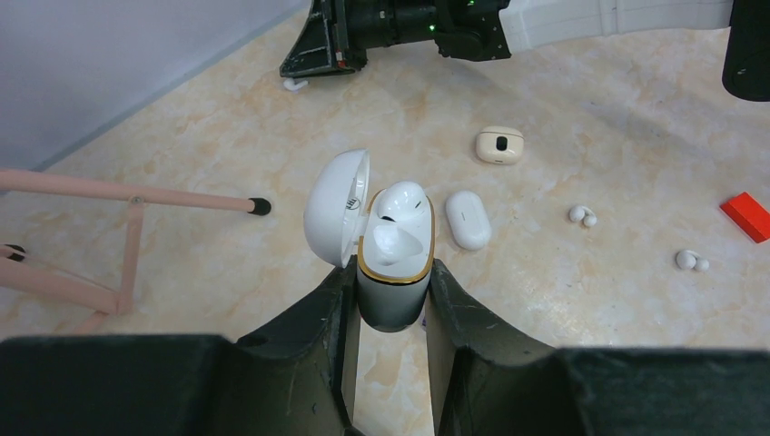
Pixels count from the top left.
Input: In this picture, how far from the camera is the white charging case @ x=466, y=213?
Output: 41.2 centimetres
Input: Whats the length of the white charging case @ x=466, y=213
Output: 6.4 centimetres
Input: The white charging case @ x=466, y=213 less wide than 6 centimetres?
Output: Yes
